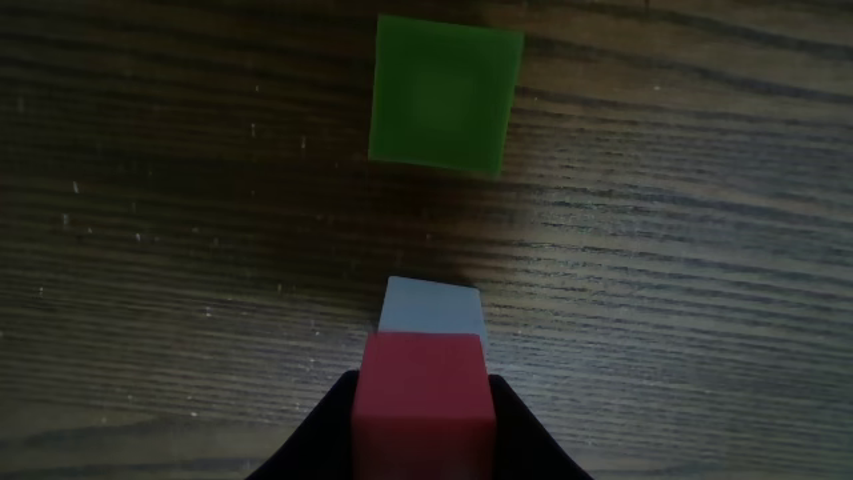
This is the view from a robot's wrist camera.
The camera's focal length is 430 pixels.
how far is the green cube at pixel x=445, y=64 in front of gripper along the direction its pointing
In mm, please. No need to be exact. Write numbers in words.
Fifteen millimetres.
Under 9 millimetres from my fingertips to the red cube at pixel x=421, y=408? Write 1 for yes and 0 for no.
0
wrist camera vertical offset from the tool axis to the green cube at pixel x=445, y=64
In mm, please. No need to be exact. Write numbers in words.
Up: sixty-nine millimetres.
